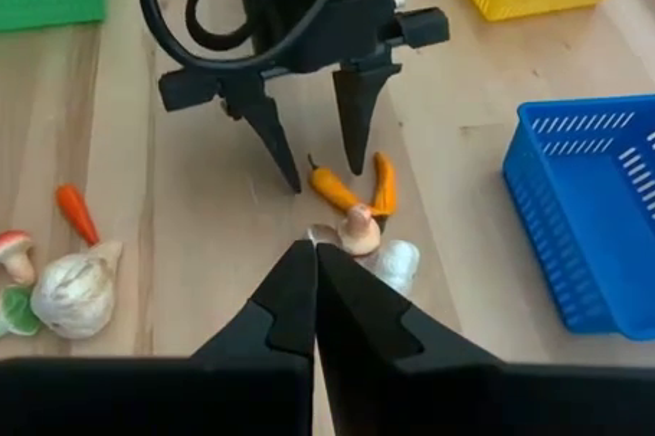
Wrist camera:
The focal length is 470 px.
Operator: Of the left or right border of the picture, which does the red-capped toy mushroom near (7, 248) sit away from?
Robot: right
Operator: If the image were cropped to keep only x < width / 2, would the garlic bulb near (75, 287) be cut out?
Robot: no
